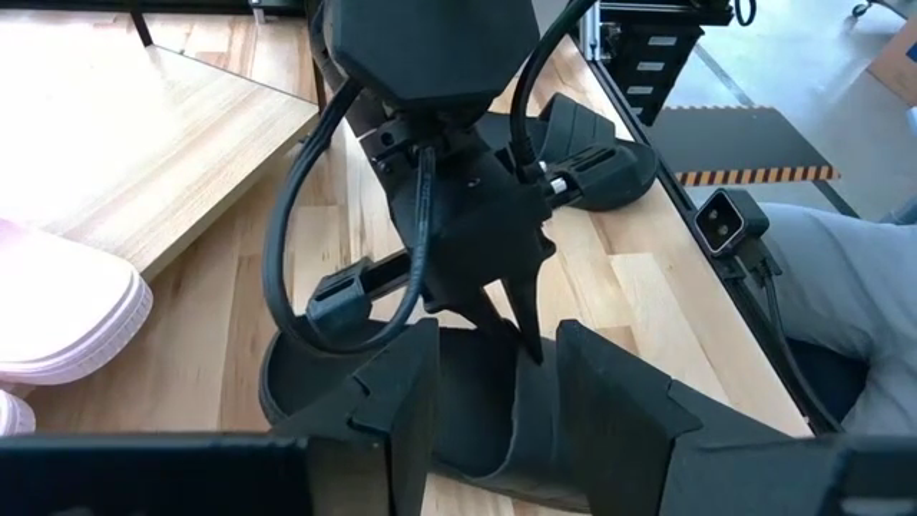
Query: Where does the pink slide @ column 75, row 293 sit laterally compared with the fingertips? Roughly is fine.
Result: Left: 23 centimetres.
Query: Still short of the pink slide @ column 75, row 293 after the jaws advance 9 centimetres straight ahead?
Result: Yes.
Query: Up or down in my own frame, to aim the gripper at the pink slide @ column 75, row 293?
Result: Down.
